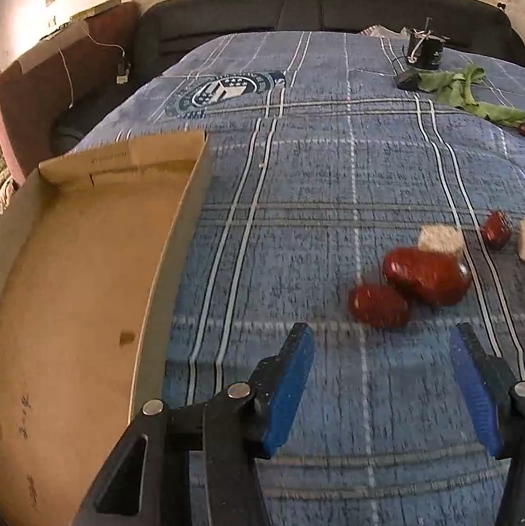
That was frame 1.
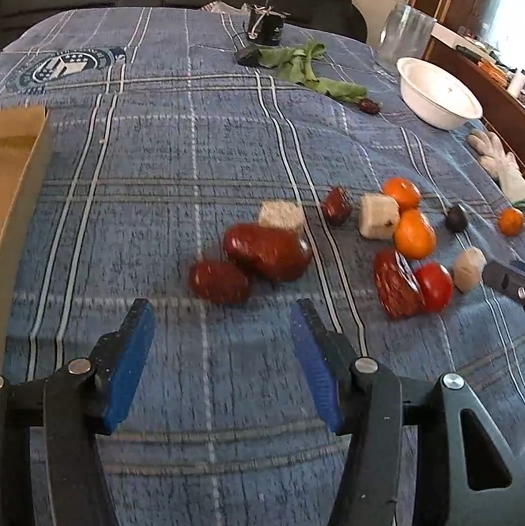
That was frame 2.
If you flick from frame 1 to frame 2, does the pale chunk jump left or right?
Left.

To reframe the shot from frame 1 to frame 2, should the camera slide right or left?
Right.

